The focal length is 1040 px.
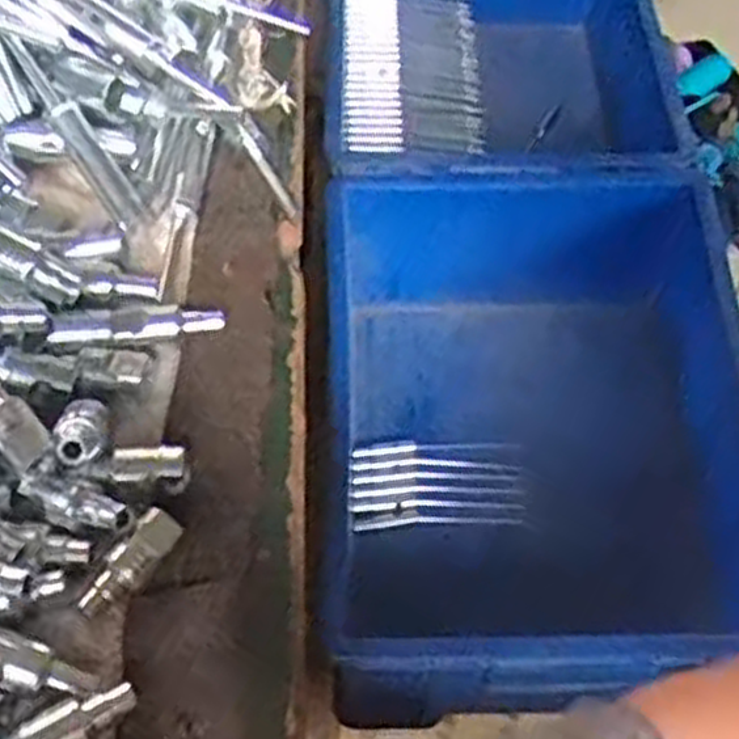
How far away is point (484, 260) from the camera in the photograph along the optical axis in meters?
0.870

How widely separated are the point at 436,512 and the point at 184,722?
1.383 ft

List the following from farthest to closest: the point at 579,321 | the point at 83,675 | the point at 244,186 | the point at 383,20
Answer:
the point at 383,20 → the point at 579,321 → the point at 244,186 → the point at 83,675

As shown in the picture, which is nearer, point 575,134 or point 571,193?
point 571,193

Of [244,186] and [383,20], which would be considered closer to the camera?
[244,186]

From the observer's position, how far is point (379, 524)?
2.571 ft

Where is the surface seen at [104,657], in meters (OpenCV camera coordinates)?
(-0.106, 0.115, 0.407)

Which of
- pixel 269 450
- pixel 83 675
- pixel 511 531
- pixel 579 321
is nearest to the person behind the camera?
pixel 83 675

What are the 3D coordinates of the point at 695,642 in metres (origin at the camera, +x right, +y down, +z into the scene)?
(0.185, 0.156, 0.586)

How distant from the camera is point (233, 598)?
0.425m

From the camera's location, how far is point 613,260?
0.855 m

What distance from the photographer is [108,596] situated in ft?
1.332

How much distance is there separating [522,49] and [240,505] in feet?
2.630

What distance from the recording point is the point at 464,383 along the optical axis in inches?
34.96

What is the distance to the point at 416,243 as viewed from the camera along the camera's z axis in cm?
86.3

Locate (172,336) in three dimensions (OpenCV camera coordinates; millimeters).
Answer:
(-93, -16, 491)

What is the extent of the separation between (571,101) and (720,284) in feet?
1.382

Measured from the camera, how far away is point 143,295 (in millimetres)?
511

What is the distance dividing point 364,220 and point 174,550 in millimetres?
458

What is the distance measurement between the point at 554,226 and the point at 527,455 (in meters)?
0.186

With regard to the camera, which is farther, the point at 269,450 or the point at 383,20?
the point at 383,20

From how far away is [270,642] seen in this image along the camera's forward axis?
0.418 metres

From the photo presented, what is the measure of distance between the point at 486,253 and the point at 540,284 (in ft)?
0.175
